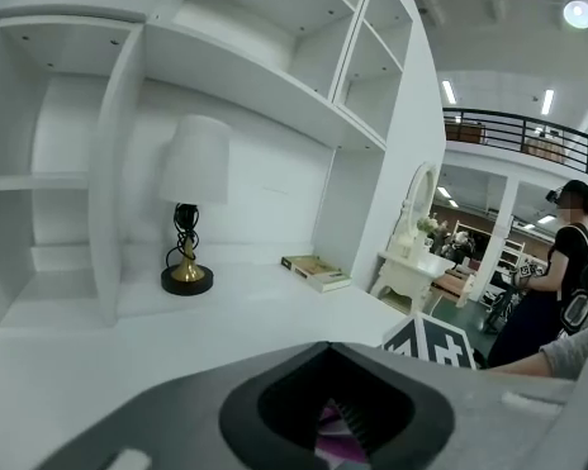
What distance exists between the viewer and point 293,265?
706mm

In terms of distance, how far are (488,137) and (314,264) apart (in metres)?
4.473

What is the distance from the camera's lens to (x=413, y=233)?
1.510 metres

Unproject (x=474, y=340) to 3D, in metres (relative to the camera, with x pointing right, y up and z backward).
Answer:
(2.142, -1.277, -1.488)

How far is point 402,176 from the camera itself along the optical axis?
1.204 meters

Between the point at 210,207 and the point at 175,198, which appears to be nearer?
the point at 175,198

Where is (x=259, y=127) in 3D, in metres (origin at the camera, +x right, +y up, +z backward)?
(-0.117, 0.339, -0.573)

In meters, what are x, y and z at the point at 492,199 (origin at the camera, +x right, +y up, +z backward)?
(4.705, 0.971, -3.130)

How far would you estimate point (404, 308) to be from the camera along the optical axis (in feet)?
4.007

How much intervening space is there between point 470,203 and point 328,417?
5.846 m

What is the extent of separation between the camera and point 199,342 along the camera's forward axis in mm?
311

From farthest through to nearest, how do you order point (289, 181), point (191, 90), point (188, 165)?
point (289, 181) > point (191, 90) > point (188, 165)

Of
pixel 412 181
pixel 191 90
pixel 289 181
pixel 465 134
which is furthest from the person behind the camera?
pixel 465 134

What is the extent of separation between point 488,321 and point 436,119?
2.895 metres

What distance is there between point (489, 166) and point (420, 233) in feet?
10.168

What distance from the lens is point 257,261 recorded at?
700 mm

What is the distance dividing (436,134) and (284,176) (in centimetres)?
171.7

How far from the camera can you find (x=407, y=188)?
1.307 meters

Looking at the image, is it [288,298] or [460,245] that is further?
[460,245]

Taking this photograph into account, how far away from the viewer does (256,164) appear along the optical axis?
2.011ft

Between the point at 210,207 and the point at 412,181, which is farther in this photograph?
the point at 412,181

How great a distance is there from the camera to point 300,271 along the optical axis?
2.192ft

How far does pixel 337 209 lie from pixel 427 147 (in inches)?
52.35
